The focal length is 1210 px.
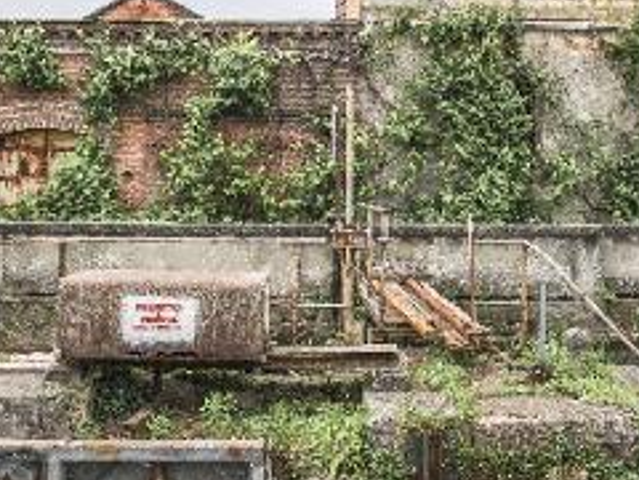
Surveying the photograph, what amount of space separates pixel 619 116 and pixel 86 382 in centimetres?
1365

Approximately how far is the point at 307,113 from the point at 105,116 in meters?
3.46

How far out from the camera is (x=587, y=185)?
20.8 m

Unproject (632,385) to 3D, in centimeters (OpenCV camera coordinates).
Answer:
(288, 134, 1096)

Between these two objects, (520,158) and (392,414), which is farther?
(520,158)

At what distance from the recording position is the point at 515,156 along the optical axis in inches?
804

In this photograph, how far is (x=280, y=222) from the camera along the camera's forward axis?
19371mm

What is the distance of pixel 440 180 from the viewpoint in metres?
20.7

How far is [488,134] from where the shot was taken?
2049 centimetres

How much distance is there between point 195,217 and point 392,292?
692 cm

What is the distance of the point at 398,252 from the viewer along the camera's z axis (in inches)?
700

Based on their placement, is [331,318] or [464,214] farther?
[464,214]

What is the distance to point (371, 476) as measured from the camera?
909 cm

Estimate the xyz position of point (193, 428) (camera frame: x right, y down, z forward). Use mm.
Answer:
(-977, 1462, 9538)

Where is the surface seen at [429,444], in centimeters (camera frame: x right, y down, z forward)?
(86, 157, 929)

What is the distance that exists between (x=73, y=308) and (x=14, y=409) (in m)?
0.90

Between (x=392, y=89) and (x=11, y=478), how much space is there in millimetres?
13116

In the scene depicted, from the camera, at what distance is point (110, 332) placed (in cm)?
939

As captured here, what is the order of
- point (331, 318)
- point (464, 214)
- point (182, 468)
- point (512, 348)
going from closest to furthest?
point (182, 468) < point (512, 348) < point (331, 318) < point (464, 214)

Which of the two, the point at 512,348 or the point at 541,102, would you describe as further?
the point at 541,102

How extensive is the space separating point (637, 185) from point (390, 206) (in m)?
4.31

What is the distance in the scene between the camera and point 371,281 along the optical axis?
14184 mm

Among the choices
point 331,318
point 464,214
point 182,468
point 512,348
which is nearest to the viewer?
point 182,468
